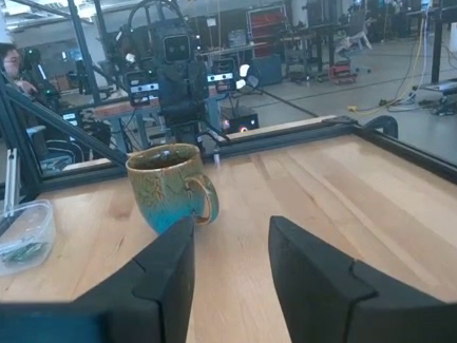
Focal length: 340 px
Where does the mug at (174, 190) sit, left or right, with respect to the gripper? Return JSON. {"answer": "left"}
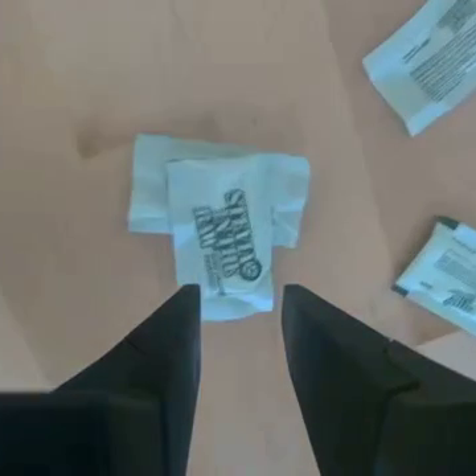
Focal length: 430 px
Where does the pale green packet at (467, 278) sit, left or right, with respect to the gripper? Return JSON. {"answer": "right"}
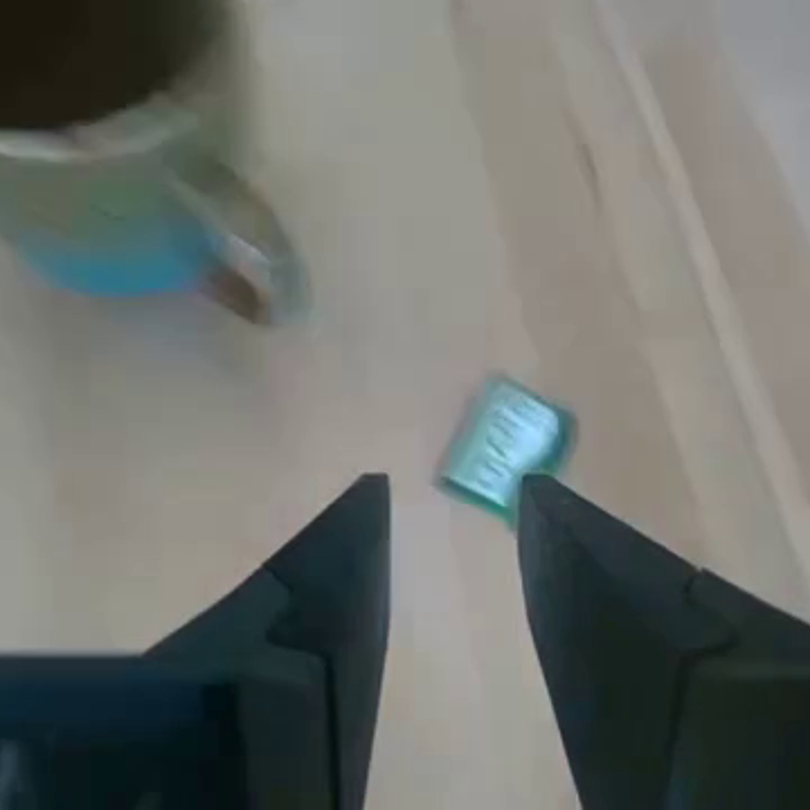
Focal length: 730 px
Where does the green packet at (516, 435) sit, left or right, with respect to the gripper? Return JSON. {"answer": "right"}
